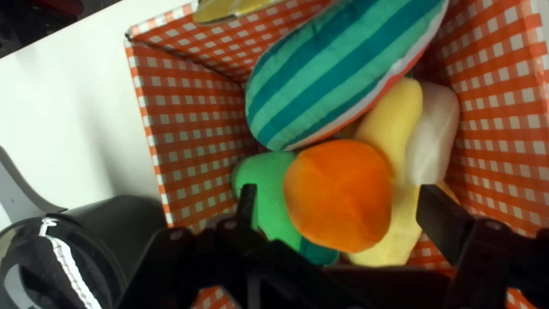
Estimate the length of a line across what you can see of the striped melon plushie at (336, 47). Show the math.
True span ~ 4.3 cm
Edge pixels: (316, 17), (375, 103)
Apparent span = sqrt((375 - 316)**2 + (103 - 17)**2) = 104 px
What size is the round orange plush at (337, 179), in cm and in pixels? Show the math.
True span ~ 5.2 cm
Edge pixels: (337, 140), (337, 249)
Apparent span = 249 - 140 = 109 px
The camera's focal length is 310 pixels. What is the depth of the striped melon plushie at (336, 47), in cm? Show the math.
Depth = focal length * true span / apparent span = 310 * 4.3 / 104 = 12.8 cm
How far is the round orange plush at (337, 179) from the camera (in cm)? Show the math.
Depth = focal length * true span / apparent span = 310 * 5.2 / 109 = 14.8 cm
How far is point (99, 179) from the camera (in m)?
0.303
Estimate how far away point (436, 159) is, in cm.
16.2
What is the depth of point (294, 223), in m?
0.160
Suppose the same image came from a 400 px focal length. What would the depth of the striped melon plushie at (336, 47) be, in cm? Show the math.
Depth = focal length * true span / apparent span = 400 * 4.3 / 104 = 16.5 cm
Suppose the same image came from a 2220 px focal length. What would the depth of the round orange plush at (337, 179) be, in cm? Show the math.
Depth = focal length * true span / apparent span = 2220 * 5.2 / 109 = 105.9 cm
